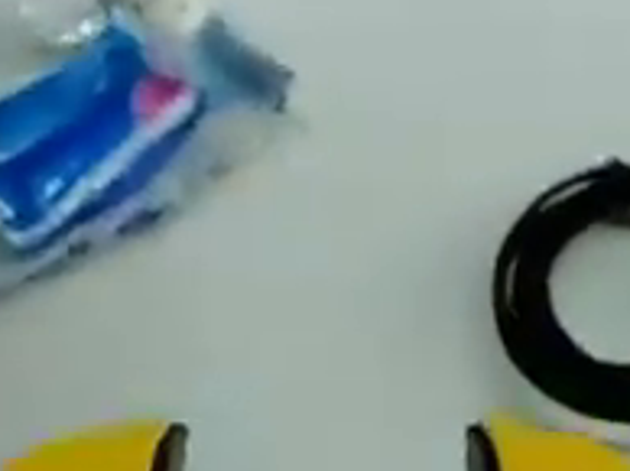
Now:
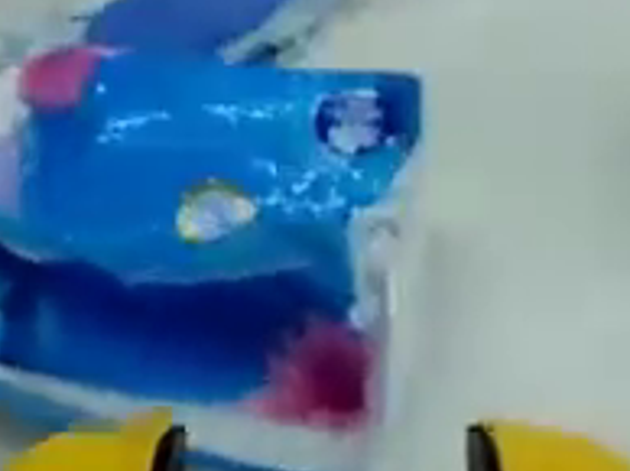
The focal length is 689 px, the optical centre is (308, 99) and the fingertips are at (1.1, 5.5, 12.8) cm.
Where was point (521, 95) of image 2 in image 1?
[354, 257]
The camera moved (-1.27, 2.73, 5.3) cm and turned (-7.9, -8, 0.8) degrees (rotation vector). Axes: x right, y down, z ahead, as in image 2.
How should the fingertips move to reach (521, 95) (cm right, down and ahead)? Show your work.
In image 1: (354, 257)
Lens distortion: too large to triangulate
Depth by eye ≈ 22.0 cm
Right of the camera ≈ 7.0 cm
Down from the camera ≈ -0.1 cm
From the fingertips = (right, down, depth) - fingertips = (7.0, -0.1, 22.0) - (1.1, 5.5, 12.8) = (5.9, -5.6, 9.2) cm
Would the fingertips close on that exact spot? no
